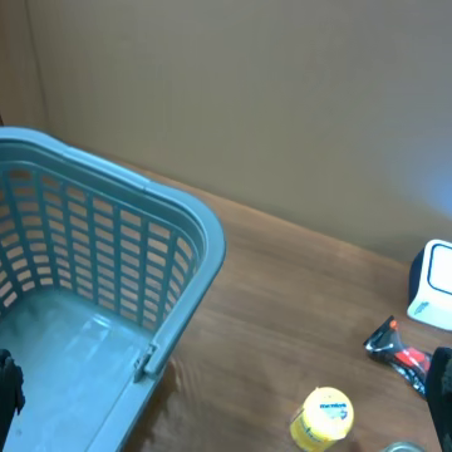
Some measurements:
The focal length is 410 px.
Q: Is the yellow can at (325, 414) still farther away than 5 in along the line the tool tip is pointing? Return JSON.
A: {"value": true}
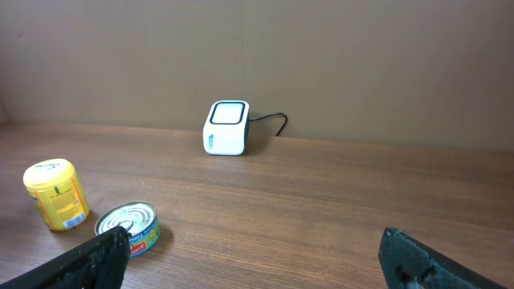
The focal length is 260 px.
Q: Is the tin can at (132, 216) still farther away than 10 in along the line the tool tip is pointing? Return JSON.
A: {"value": false}
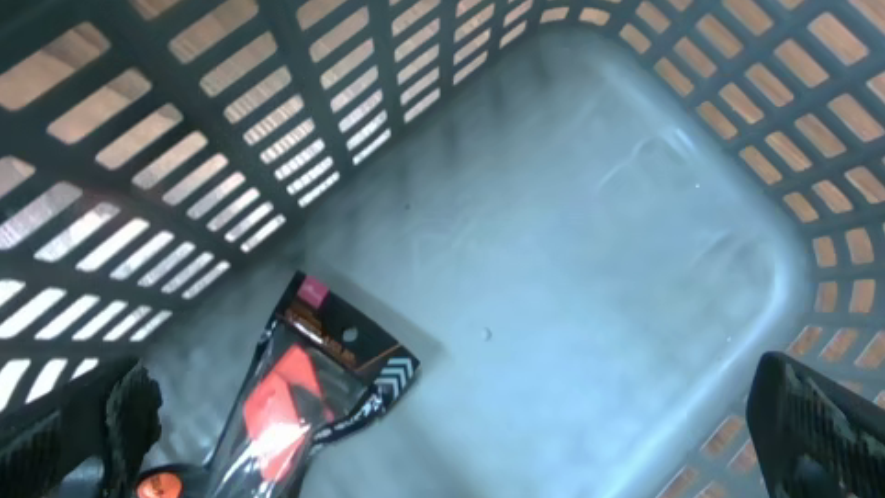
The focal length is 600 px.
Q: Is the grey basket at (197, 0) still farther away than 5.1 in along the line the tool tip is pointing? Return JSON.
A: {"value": false}
